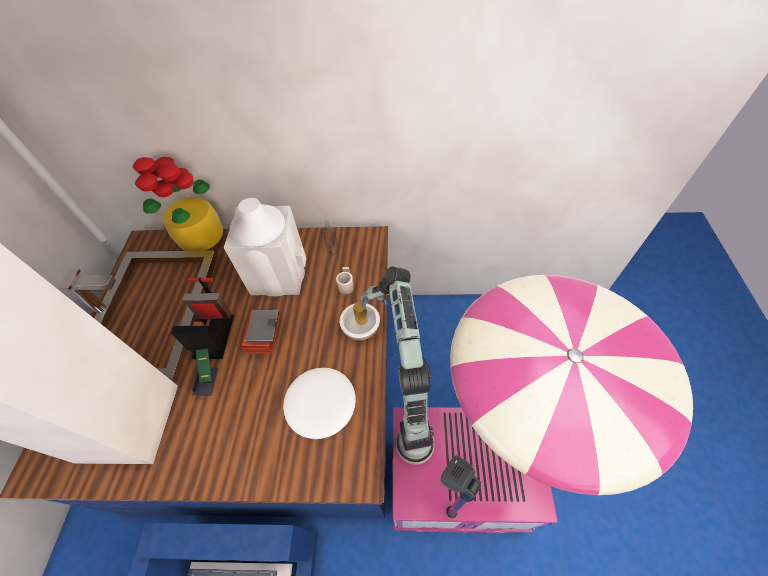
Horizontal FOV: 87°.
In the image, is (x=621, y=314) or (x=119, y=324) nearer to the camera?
(x=621, y=314)

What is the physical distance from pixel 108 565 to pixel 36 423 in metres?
1.615

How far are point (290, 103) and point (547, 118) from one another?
1247 millimetres

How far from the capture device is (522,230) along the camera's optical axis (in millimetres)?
2631

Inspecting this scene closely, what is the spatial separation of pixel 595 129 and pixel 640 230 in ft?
3.089

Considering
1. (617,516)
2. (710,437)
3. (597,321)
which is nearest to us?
(597,321)

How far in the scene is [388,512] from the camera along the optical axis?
2.402 meters

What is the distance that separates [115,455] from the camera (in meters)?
1.650

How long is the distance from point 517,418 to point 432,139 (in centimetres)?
156.4

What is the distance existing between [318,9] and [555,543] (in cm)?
290.4

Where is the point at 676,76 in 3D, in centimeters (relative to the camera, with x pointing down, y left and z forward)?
(-94.0, -130.0, 179.9)

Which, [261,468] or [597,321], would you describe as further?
[261,468]

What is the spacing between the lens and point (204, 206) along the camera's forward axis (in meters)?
2.384

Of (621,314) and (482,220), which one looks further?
(482,220)

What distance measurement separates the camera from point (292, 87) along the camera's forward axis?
186.9 cm

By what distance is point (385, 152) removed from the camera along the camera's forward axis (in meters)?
2.154

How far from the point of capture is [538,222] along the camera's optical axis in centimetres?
256.8

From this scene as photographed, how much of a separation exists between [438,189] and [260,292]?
3.853ft

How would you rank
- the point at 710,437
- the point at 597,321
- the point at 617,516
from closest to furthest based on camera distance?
1. the point at 597,321
2. the point at 617,516
3. the point at 710,437

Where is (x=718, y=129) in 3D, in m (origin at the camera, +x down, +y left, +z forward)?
(-0.787, -1.661, 2.010)

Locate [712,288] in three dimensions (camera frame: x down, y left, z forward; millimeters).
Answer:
(4, -2590, 3191)

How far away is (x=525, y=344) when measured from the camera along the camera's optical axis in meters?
1.031

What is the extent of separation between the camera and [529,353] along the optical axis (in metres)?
1.016
